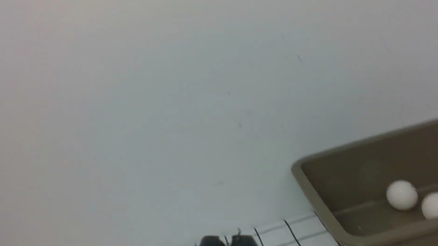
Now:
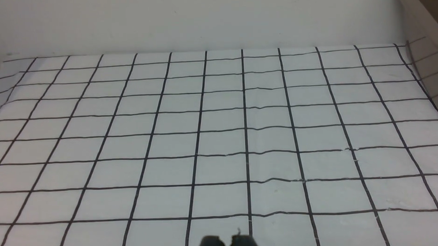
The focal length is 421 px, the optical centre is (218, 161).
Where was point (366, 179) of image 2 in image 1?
out of view
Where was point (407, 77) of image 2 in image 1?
[332, 244]
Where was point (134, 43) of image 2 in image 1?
out of view
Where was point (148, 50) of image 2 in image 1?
out of view
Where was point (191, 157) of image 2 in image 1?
out of view
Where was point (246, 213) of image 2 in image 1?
out of view
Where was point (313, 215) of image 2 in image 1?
out of view
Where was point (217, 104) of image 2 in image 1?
out of view
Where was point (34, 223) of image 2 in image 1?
out of view
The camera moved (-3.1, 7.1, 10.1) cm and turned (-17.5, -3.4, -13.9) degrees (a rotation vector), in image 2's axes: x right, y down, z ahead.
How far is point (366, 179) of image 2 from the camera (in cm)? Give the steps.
Same point in image 1: out of view, so can't triangulate
Estimated depth ≈ 34.5 cm
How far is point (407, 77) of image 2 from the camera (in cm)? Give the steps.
Same point in image 1: (332, 244)
Lens distortion: small
With the camera's turn undone = (332, 244) rotated by (17.5, 3.4, 13.9) degrees = (348, 144)
Disparity in y = 144 - 77 = 67 px
Pixels from centre = 144 - 161 = -17 px
Depth = (focal length × move down - pixels from centre × move ahead) / disparity = (421 × 7.1 - (-17) × 10.1) / 67 = (2989.1 - (-171.7)) / 67 = 3160.8 / 67 = 47.2 cm
